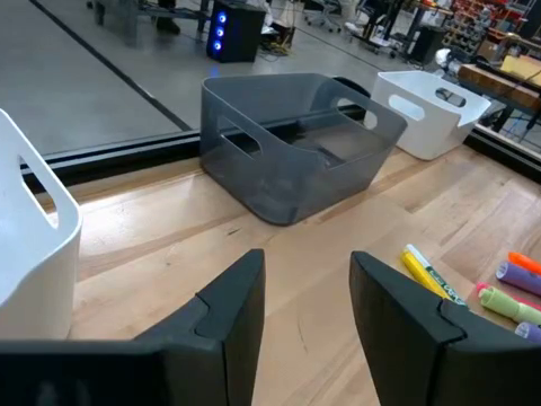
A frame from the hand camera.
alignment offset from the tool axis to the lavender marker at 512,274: right 21 centimetres; down 12 centimetres
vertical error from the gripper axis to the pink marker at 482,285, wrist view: down 13 centimetres
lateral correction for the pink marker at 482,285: right
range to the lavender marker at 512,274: 34 centimetres
